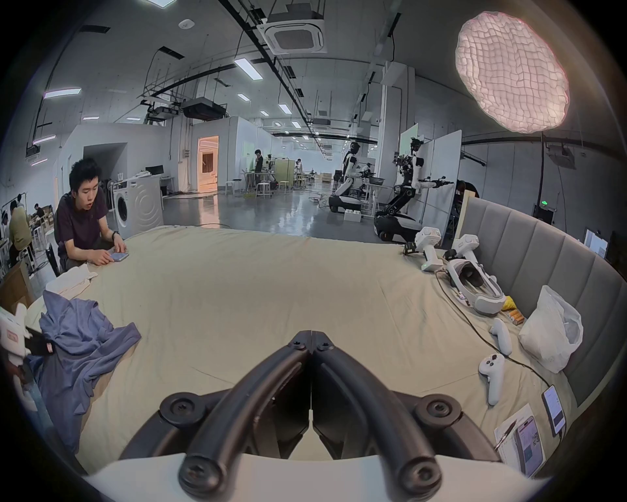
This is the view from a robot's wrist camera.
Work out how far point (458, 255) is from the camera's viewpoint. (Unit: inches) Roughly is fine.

Around 29 inches.

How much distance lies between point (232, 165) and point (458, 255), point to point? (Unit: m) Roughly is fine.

Around 7.10 meters.

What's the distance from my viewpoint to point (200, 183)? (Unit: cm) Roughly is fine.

Around 609 centimeters.

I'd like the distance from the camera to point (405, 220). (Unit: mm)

Around 2362 millimeters.

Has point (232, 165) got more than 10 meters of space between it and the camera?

No.

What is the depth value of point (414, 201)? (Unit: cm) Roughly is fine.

Around 338 centimeters.

